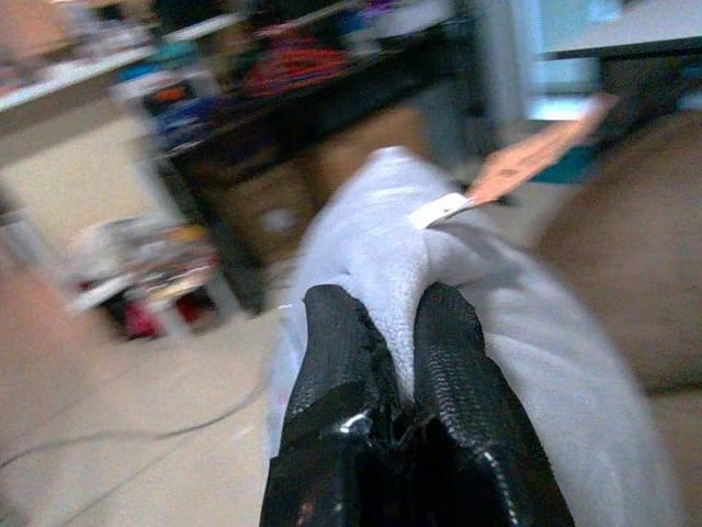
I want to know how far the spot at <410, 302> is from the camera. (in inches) ~3.0 inches
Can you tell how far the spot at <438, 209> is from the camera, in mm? ~111 millimeters
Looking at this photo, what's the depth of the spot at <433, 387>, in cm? ~6.3 centimeters
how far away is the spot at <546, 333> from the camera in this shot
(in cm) ~11.8 centimeters
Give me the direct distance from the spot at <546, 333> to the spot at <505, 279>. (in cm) ~1.8 centimeters
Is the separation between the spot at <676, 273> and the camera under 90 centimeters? yep
